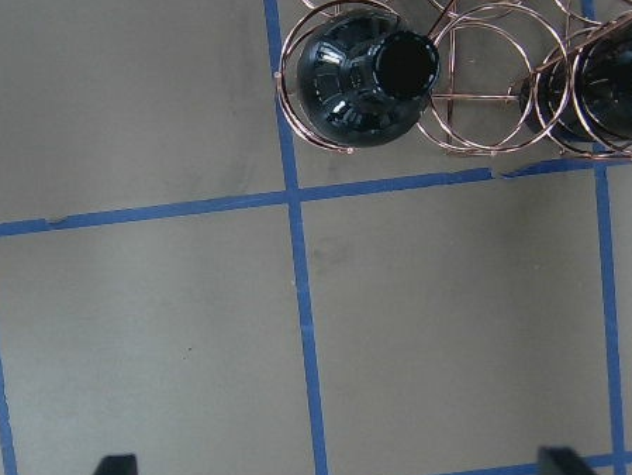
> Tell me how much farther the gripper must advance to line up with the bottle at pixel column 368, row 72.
Looks like 136 mm.
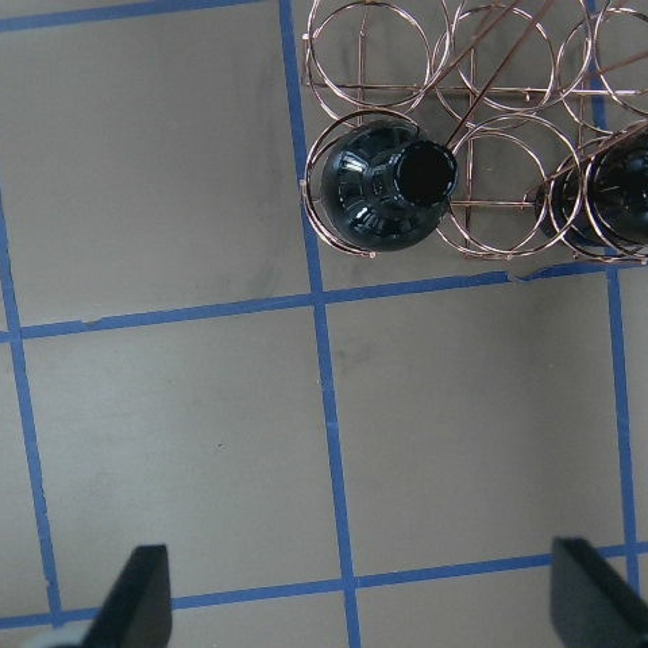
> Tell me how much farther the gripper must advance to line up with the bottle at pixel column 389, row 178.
Looks like 135 mm.
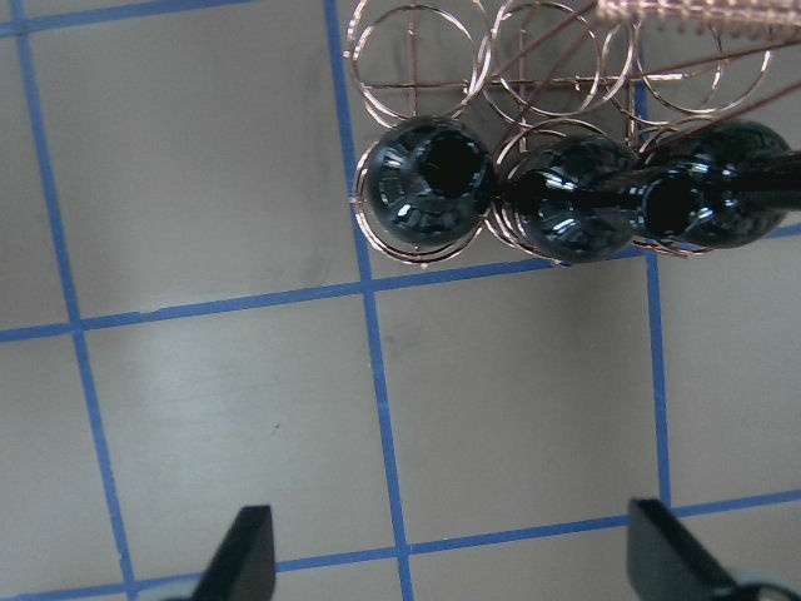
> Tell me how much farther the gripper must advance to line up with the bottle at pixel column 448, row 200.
Looks like 153 mm.
